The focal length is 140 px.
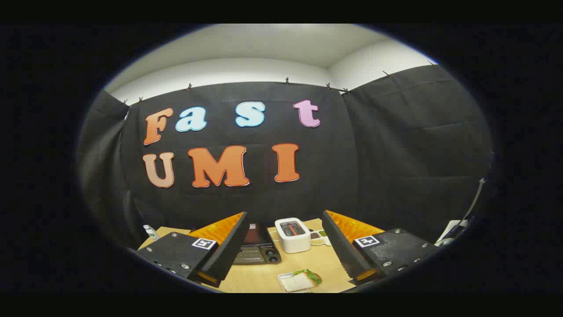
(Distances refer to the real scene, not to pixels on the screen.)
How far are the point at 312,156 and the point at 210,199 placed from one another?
0.816 meters

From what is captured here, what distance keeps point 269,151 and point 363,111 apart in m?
1.025

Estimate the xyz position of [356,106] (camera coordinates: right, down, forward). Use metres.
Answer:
(0.739, -0.691, 1.256)

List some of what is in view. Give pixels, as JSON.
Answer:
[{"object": "small white tray", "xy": [284, 279]}, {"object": "white pop-up toaster", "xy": [293, 234]}, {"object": "bottle", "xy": [150, 231]}, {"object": "black toaster oven", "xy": [259, 250]}, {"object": "wooden table", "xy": [264, 278]}]

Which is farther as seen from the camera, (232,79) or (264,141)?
(232,79)

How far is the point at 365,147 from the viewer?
1.147m

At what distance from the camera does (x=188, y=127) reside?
0.894 meters

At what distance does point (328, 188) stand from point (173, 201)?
117.9 centimetres

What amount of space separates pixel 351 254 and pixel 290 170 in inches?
37.09

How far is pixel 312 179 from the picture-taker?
104.0 centimetres

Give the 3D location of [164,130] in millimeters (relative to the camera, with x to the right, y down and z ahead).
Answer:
(-992, -314, 841)

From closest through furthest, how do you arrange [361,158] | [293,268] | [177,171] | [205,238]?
[205,238] → [293,268] → [177,171] → [361,158]

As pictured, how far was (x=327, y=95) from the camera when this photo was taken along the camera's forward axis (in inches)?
51.67

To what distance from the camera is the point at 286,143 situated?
104.4 centimetres

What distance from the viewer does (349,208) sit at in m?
1.077

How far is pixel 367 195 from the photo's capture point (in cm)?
106.1

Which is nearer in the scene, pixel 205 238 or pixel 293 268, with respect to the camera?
pixel 205 238

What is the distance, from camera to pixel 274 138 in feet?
3.376
